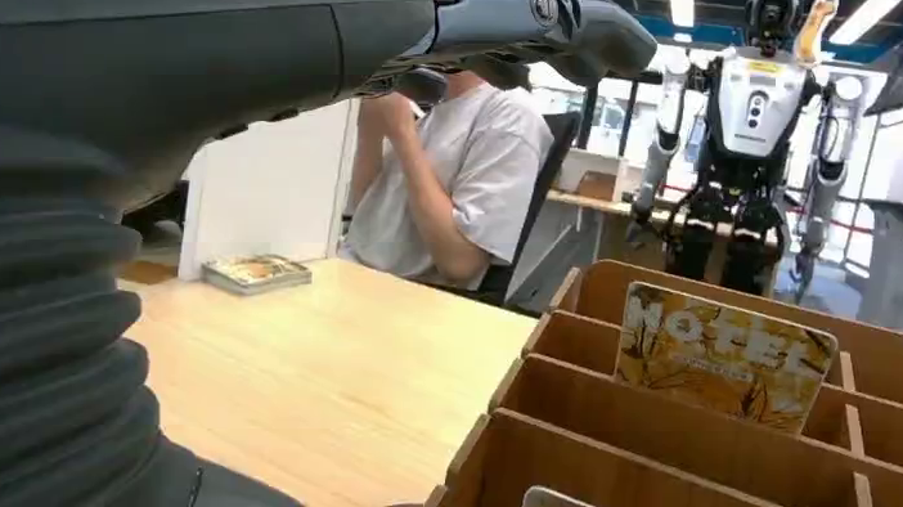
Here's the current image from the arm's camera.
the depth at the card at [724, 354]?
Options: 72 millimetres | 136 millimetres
136 millimetres
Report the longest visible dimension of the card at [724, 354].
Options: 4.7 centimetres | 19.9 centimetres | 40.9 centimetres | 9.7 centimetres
4.7 centimetres
